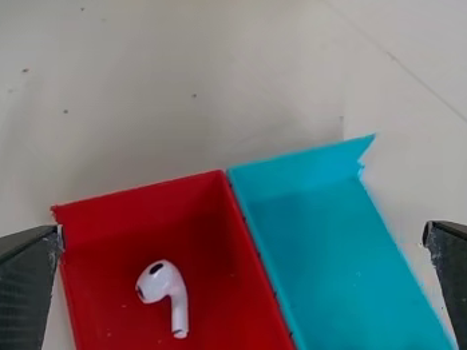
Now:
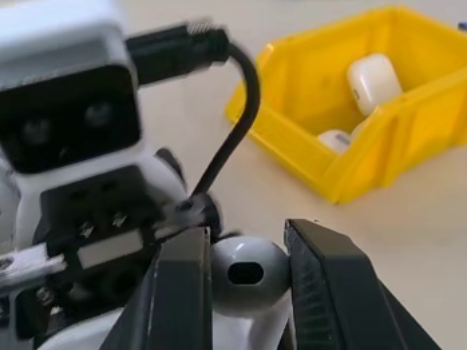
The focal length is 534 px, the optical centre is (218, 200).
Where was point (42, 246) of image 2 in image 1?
out of view
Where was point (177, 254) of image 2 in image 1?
on the gripper
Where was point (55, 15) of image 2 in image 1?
out of view
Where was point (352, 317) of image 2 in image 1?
on the gripper
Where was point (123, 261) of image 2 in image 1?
out of view
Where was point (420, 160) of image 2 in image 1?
out of view
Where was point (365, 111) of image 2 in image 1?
out of view
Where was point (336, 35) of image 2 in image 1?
out of view
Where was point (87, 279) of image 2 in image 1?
out of view
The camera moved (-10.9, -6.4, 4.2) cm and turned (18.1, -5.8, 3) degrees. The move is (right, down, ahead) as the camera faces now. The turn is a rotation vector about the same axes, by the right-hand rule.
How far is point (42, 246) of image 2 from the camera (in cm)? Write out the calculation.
Match in image 1: out of view, so can't triangulate
Depth ≈ 17.7 cm
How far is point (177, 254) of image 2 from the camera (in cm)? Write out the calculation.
Match in image 1: it moves with the camera, so can't triangulate
Depth ≈ 8.0 cm
